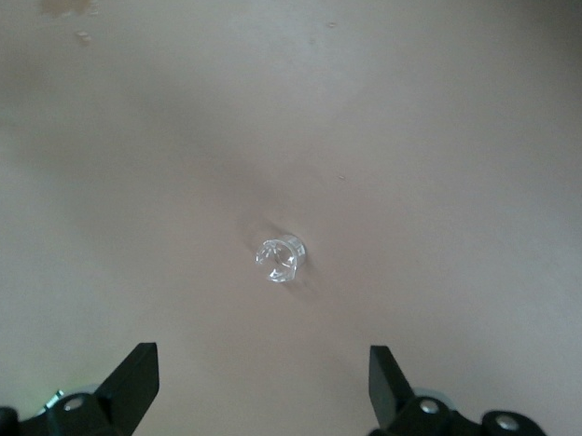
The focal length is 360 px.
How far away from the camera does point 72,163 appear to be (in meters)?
0.54

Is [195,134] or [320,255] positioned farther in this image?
[195,134]

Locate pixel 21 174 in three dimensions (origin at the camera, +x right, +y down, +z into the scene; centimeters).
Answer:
(-42.3, -6.8, 56.2)

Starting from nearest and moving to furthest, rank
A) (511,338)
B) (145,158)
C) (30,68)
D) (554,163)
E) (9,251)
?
(554,163), (511,338), (145,158), (30,68), (9,251)

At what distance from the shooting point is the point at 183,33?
472mm

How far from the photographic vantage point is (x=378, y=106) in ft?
1.37

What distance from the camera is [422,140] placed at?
1.341ft

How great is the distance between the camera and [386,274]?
0.43 metres

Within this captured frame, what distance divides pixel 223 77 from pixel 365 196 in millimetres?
235

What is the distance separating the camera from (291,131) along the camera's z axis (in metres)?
0.45

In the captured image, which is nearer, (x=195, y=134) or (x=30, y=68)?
(x=195, y=134)

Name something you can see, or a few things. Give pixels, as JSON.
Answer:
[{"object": "glass", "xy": [279, 258]}]

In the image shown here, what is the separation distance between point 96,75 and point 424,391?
1.996 ft

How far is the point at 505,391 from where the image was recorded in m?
0.41

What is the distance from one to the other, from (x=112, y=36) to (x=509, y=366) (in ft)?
2.16

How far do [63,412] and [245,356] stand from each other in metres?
0.41

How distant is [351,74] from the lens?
16.64 inches

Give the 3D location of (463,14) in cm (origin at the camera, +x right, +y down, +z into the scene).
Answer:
(18.6, -22.0, 38.8)
